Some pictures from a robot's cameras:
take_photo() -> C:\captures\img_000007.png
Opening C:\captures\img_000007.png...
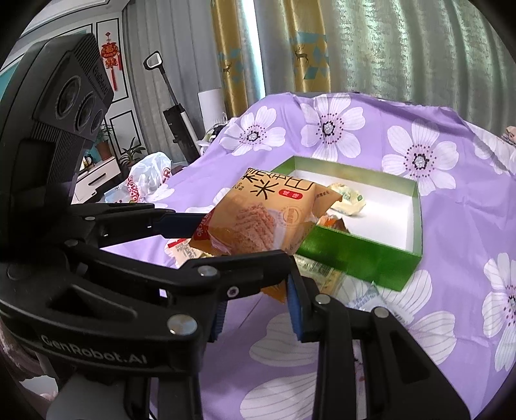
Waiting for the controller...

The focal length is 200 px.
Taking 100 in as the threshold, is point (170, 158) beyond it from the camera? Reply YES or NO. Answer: NO.
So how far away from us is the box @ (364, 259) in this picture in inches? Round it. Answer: I'd estimate 8 in.
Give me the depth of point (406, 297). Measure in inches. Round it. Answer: Roughly 7 in from the viewpoint.
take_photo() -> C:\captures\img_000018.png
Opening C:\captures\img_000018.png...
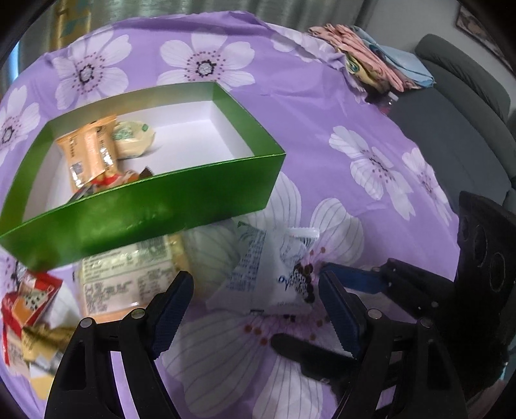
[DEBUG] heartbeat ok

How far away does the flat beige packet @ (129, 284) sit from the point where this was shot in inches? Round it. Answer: I'd estimate 5 in.
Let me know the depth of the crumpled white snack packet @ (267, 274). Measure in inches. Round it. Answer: Somewhere near 5 in.
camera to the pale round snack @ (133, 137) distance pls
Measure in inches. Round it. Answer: Maybe 8 in.
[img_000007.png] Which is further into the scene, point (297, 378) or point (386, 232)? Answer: I'd go with point (386, 232).
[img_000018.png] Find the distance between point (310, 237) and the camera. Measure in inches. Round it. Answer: It's roughly 6 in from the lens.
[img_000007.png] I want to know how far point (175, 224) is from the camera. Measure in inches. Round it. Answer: Approximately 5 in.
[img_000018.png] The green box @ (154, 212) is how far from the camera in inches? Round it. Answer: 5 in or so.
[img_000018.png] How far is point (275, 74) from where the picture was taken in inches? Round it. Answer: Roughly 15 in from the viewpoint.
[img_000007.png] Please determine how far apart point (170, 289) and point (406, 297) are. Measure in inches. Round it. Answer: Around 10 in, point to point.
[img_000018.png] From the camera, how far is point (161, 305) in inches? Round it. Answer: Point (161, 305) sits about 3 in away.
